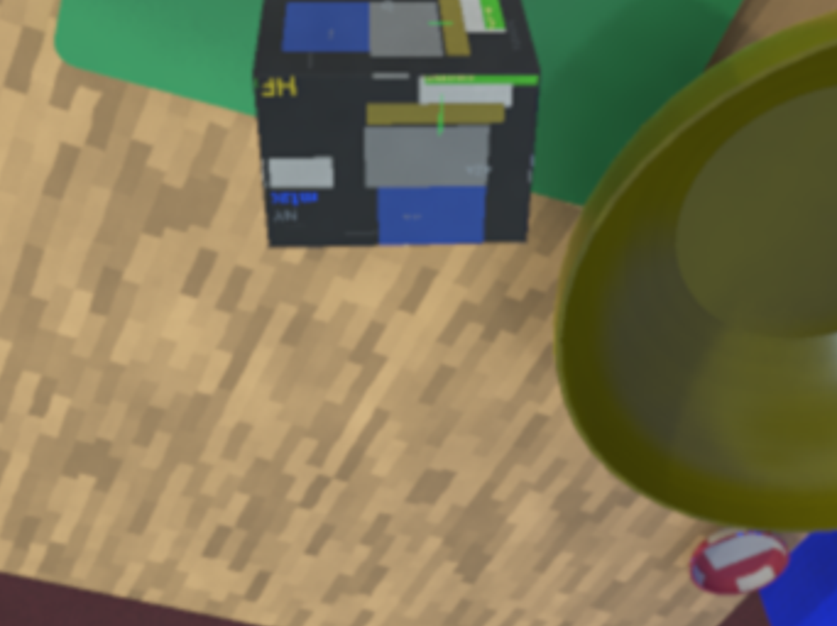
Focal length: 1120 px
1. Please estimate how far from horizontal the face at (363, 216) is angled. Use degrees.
0 degrees
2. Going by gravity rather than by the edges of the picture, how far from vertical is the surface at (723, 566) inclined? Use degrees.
88 degrees
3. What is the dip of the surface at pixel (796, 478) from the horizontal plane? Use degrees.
61 degrees
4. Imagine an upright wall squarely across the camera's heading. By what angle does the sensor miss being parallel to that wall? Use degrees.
49 degrees
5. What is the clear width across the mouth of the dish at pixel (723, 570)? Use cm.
5 centimetres
